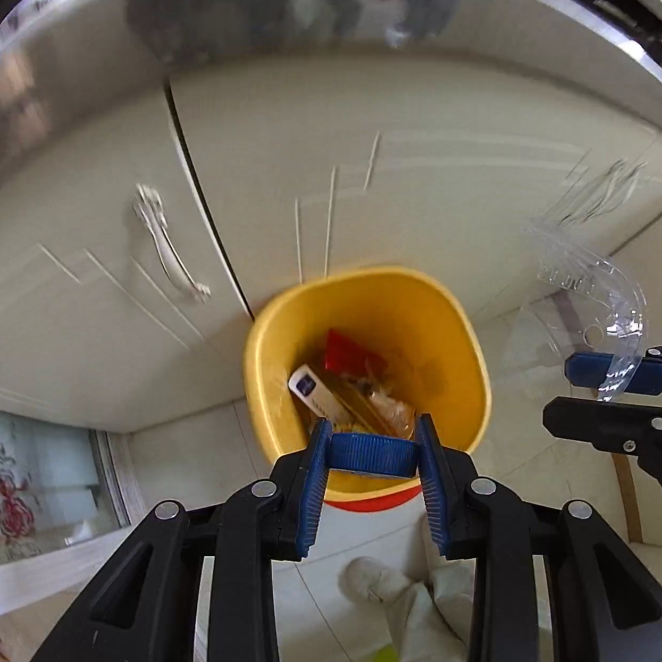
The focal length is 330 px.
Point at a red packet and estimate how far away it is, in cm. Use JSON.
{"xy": [348, 358], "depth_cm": 44.1}
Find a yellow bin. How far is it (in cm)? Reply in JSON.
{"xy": [392, 310], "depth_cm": 39.6}
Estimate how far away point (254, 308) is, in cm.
31.9
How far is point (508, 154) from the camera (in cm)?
20.4
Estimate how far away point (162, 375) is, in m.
0.377
